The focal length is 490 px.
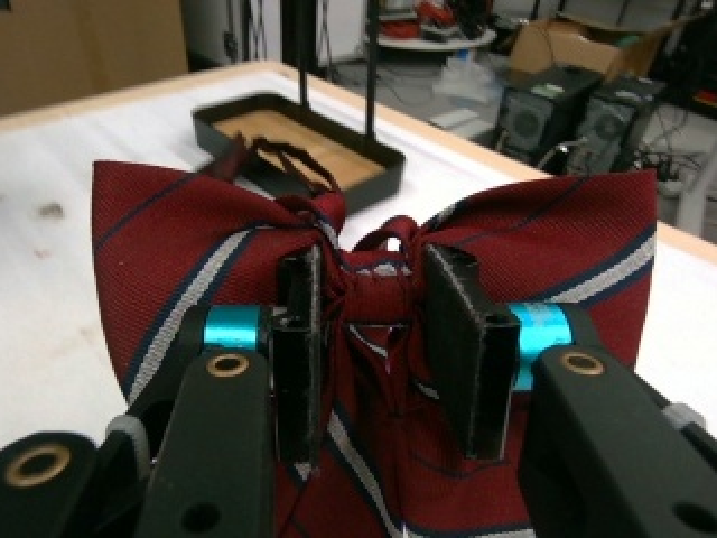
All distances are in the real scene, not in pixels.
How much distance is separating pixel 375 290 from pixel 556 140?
1666 mm

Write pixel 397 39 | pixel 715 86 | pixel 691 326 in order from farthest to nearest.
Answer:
pixel 397 39, pixel 715 86, pixel 691 326

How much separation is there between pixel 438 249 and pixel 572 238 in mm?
24

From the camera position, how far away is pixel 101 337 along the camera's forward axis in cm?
26.9

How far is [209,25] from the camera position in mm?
2072

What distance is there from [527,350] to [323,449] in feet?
0.140

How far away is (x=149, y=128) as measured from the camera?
481mm

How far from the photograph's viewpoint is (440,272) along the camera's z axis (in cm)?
8.7

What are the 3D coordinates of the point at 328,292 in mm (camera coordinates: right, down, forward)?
(-6, 5, 93)

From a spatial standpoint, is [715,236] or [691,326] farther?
[715,236]

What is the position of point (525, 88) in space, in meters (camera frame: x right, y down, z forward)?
(0.501, -0.546, 1.506)

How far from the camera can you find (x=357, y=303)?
9.5 centimetres

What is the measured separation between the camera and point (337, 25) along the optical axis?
2.229m

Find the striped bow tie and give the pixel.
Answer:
[173, 247]

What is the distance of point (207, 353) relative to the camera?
0.066 m

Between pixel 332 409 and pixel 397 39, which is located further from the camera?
pixel 397 39

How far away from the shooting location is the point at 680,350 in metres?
0.300

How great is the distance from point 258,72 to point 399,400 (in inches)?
24.71
